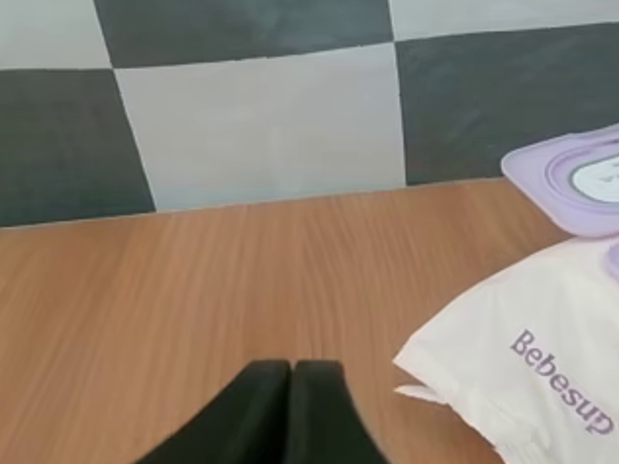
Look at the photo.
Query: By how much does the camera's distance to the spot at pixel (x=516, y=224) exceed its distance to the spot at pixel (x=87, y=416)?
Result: 7.0 centimetres
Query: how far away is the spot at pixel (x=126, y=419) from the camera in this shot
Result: 32.5 centimetres
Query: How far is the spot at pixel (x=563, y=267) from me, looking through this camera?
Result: 26.1 centimetres
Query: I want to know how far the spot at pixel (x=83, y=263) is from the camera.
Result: 43.1 centimetres
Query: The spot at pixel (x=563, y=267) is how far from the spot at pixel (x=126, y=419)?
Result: 18.6 centimetres
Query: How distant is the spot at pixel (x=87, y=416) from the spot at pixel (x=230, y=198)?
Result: 16.7 centimetres
